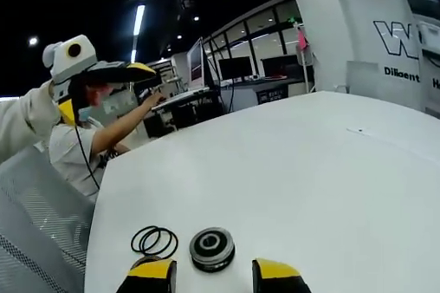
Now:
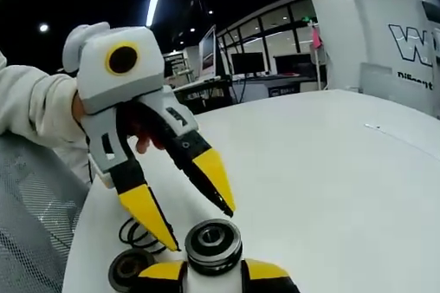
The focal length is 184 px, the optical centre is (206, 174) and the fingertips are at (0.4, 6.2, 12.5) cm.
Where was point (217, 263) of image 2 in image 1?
[215, 262]
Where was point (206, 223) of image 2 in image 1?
[205, 231]
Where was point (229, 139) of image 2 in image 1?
[220, 148]
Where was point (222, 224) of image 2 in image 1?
[217, 231]
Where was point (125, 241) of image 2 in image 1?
[137, 250]
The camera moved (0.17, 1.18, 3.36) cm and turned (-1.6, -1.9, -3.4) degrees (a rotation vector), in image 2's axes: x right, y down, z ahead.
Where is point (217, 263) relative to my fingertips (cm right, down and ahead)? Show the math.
Same point in image 1: (215, 262)
Lens distortion: small
Without the rotation = (215, 262) rotated by (1.6, 1.9, 3.4) degrees = (216, 256)
Disparity in y = 256 − 263 = -7 px, too small to triangulate
Estimated depth ≈ 11.1 cm
Right of the camera ≈ 0.7 cm
Down from the camera ≈ 5.9 cm
From the fingertips = (right, down, depth) − fingertips = (0.7, 5.9, 11.1) − (0.4, 6.2, 12.5) = (0.3, -0.3, -1.4) cm
Between the fingers? yes
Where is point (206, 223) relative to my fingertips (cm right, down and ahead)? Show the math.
Same point in image 1: (205, 231)
Lens distortion: small
Without the rotation = (205, 231) rotated by (1.6, 1.9, 3.4) degrees = (208, 225)
Disparity in x = 208 − 206 = 2 px, too small to triangulate
Estimated depth ≈ 13.8 cm
Right of the camera = (x − centre x) × depth ÷ focal length = (206 − 206) × 13.8 ÷ 184 = 0.0 cm
Down from the camera = (y − centre y) × depth ÷ focal length = (223 − 174) × 13.8 ÷ 184 = 3.7 cm
From the fingertips = (right, down, depth) − fingertips = (0.0, 3.7, 13.8) − (0.4, 6.2, 12.5) = (-0.4, -2.5, 1.3) cm
Between the fingers? no
